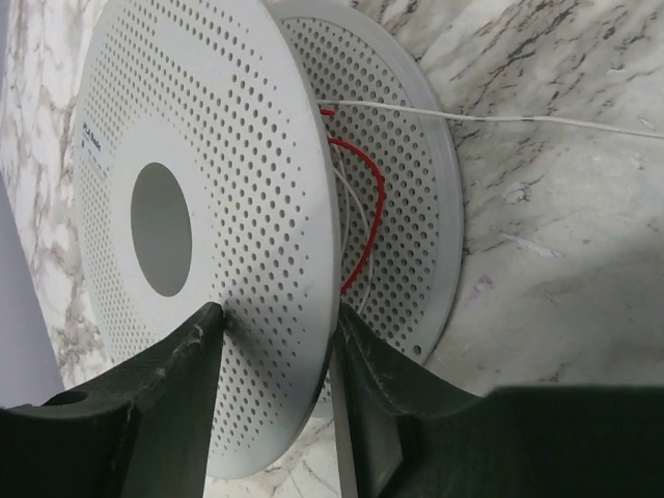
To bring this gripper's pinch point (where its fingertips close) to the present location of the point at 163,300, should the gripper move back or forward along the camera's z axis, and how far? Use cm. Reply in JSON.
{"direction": "forward", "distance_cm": 2.9}

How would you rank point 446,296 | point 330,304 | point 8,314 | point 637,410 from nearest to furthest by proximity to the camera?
point 637,410
point 330,304
point 446,296
point 8,314

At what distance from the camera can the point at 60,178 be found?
1.462 feet

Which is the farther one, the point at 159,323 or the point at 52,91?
the point at 52,91

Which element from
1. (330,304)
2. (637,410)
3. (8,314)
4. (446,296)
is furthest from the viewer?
(8,314)

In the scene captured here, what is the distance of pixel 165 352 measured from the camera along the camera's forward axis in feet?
0.309

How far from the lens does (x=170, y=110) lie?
15.0 centimetres

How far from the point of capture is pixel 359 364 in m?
0.092

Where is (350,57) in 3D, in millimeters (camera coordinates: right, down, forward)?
(7, -75, 177)

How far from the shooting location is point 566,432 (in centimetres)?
3.3

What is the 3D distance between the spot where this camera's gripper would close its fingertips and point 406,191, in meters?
0.066

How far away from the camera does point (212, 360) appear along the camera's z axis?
116 mm

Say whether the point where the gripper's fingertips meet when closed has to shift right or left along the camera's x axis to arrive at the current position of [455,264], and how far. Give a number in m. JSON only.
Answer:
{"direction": "right", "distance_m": 0.062}

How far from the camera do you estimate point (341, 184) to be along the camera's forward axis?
18.7 centimetres

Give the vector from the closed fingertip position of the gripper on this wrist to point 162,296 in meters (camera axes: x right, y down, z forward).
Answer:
(-0.051, -0.001, 0.030)

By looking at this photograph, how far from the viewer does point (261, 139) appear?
12.2cm

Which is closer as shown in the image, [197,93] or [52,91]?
[197,93]

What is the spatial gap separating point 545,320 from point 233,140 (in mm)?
114

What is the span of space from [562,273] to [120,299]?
18.2 centimetres

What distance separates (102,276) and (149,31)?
0.121 metres

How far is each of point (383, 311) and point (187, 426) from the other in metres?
0.110

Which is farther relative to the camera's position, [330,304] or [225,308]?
[225,308]

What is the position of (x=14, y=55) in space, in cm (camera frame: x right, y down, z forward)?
(-37.6, -22.9, 50.4)

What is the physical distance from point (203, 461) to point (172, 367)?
0.035 m

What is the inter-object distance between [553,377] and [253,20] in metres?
0.142

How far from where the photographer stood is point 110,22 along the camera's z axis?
168 mm

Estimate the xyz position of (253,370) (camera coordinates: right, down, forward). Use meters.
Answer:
(-0.025, 0.039, 0.141)
